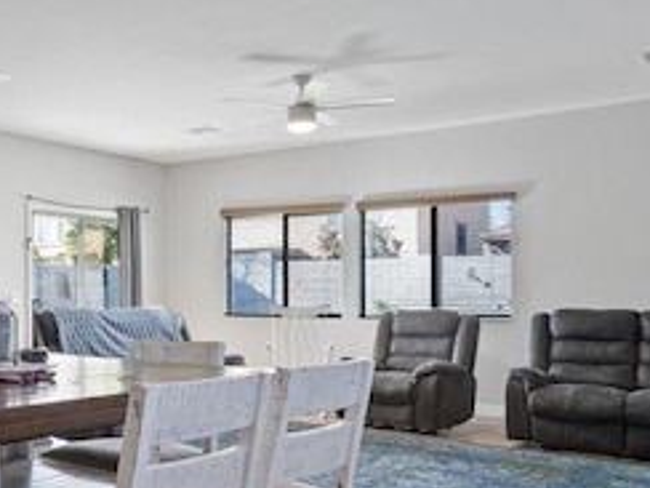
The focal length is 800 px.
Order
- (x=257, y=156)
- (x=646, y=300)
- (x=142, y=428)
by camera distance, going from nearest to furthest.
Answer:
1. (x=142, y=428)
2. (x=646, y=300)
3. (x=257, y=156)

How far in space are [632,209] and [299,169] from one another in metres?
2.89

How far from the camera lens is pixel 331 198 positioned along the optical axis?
7790 mm

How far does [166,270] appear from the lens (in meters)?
8.59

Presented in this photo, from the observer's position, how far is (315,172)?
789cm

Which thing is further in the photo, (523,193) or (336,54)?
(523,193)

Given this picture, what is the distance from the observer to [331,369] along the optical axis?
187 cm

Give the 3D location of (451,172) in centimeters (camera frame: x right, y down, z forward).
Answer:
(102, -60, 733)

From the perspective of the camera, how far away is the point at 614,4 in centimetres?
441

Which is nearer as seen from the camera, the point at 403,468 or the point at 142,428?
the point at 142,428

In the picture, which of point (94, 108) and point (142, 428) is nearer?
point (142, 428)

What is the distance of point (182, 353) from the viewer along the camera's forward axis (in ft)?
8.40

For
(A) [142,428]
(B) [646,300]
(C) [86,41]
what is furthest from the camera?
(B) [646,300]

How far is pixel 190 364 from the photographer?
2.48 metres

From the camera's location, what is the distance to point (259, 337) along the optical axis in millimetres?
8083

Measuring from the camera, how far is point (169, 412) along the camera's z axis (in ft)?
4.59

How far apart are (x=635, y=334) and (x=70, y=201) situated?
485 cm

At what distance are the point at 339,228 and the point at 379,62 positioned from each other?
110 inches

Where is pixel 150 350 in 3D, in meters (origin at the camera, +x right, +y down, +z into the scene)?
(-0.59, 0.36, 2.62)

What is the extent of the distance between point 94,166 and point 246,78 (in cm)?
295

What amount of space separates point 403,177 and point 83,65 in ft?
11.3

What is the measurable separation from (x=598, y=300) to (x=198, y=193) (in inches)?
156

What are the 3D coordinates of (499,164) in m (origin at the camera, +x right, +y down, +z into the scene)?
(1.37, -0.64, 7.15)
